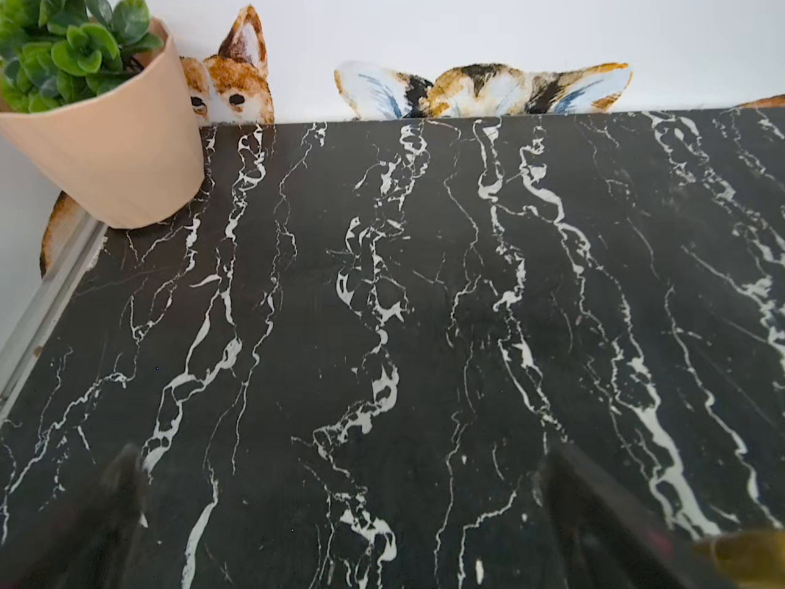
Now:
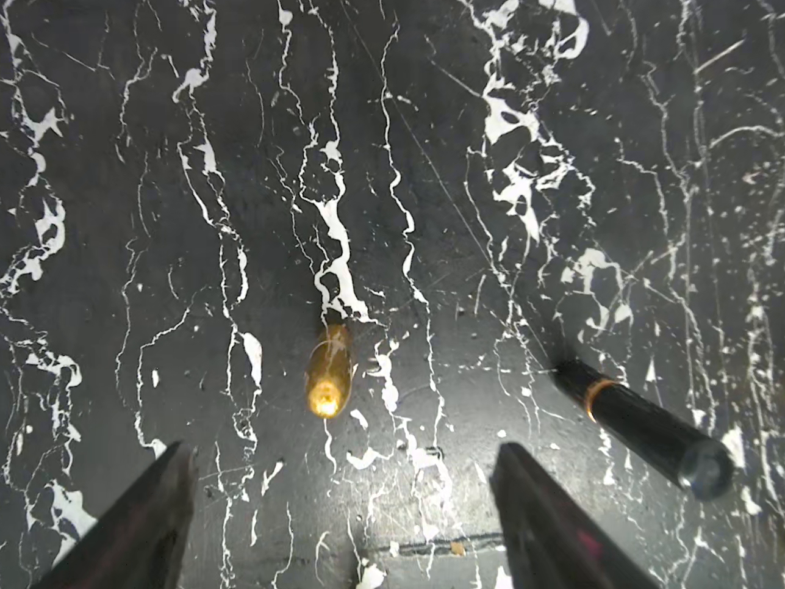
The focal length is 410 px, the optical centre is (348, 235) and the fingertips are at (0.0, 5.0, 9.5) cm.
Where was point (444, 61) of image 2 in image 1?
[721, 312]
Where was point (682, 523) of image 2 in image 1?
out of view
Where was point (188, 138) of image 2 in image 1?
[507, 337]
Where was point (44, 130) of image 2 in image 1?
[390, 315]
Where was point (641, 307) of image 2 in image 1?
out of view
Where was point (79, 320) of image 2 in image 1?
[400, 483]
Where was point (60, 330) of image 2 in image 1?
[380, 489]
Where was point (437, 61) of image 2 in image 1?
[715, 311]
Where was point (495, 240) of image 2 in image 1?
out of view
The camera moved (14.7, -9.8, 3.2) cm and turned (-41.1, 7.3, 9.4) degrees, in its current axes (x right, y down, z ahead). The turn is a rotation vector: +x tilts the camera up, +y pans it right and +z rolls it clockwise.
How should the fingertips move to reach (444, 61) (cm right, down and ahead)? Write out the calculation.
Same point in image 1: (721, 312)
Lens distortion: small
Without the rotation = (721, 312) rotated by (41.1, -7.3, -9.4) degrees = (675, -66)
Parallax in x = 675 − 444 = 231 px
Pixels from centre = 675 − 348 = 327 px
Depth = (focal length × move right − pixels from centre × move ahead) / parallax = (410 × 14.7 − 327 × 3.2) / 231 = (6027 − 1046.4) / 231 = 4980.6 / 231 = 21.6 cm
Right of the camera ≈ 5.1 cm
Down from the camera ≈ -8.5 cm
Offset = (right, down, depth) − fingertips = (5.1, -8.5, 21.6) − (0.0, 5.0, 9.5) = (5.1, -13.5, 12.1) cm
Would the fingertips close on that exact spot? no
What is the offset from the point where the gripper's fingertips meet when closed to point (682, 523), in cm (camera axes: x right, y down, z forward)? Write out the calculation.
Same point in image 1: out of view, so can't triangulate
Depth by eye ≈ 21.4 cm
Right of the camera ≈ 17.5 cm
Down from the camera ≈ 14.2 cm
Offset = (right, down, depth) − fingertips = (17.5, 14.2, 21.4) − (0.0, 5.0, 9.5) = (17.5, 9.2, 11.9) cm
Would the fingertips close on that exact spot? no
